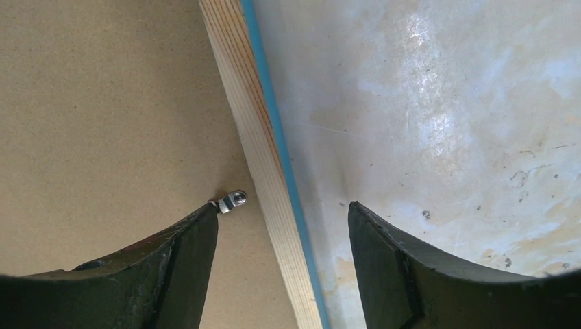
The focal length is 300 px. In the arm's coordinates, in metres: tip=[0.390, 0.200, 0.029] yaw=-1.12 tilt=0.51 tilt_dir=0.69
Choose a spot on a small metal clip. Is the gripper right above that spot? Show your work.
Small metal clip: at (233, 201)
Spot straight below the gripper: (283, 203)
Offset right in the picture ≈ -0.028 m
Offset up in the picture ≈ -0.003 m
Picture right, in the arm's axes = (cos(yaw), sin(yaw)) = (cos(-1.12), sin(-1.12)) = (0.436, -0.900)
Picture up, in the arm's axes = (-sin(yaw), cos(yaw)) = (0.900, 0.436)
Move = offset right × picture right + offset up × picture up = -0.028 × (0.436, -0.900) + (-0.003) × (0.900, 0.436) = (-0.015, 0.024) m
Goal = tip + move = (0.390, 0.200) + (-0.015, 0.024) = (0.375, 0.224) m
Length of the move = √((-0.015)² + 0.024²) = 0.028 m
Lined up (within 0.02 m)? 0.028 ≥ 0.02, so no
